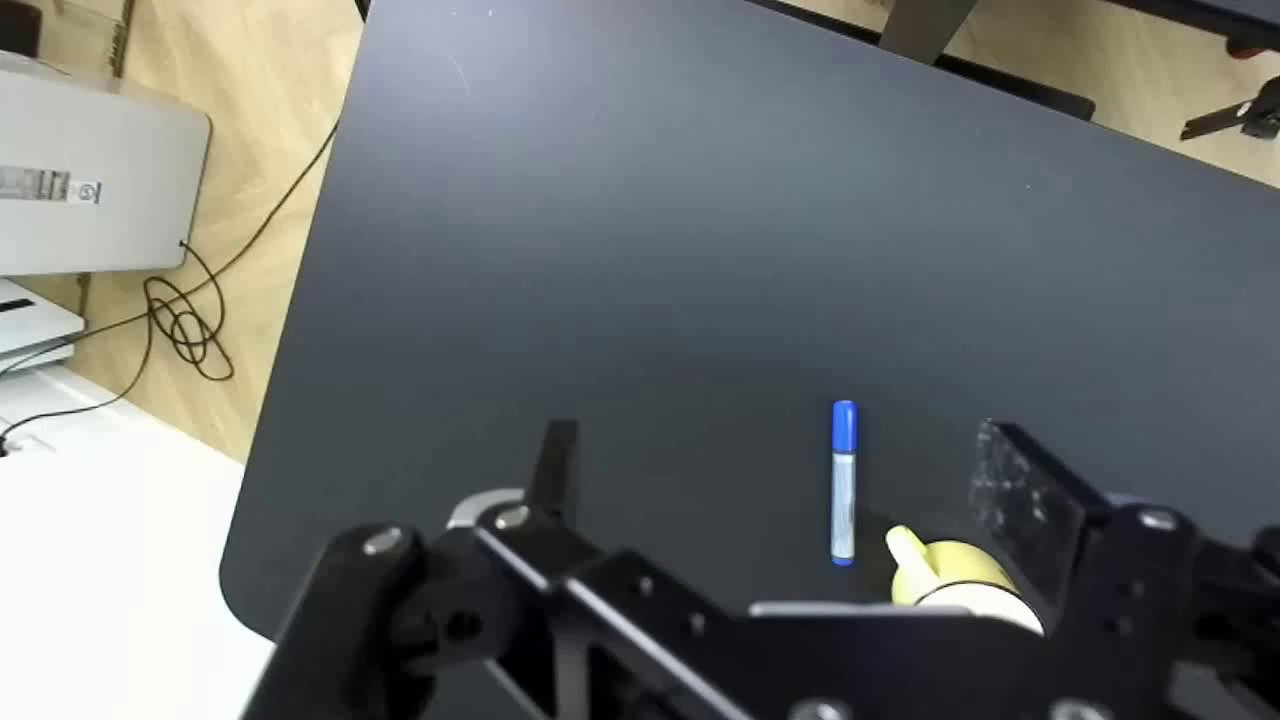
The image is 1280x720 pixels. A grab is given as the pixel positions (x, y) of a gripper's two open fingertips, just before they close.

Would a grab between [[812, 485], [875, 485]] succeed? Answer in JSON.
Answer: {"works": true}

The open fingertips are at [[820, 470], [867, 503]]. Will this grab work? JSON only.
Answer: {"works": true}

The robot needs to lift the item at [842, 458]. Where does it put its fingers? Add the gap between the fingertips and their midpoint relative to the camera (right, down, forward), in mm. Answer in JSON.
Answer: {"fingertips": [[820, 478], [866, 479]], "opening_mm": 35, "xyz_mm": [156, 90, 574]}

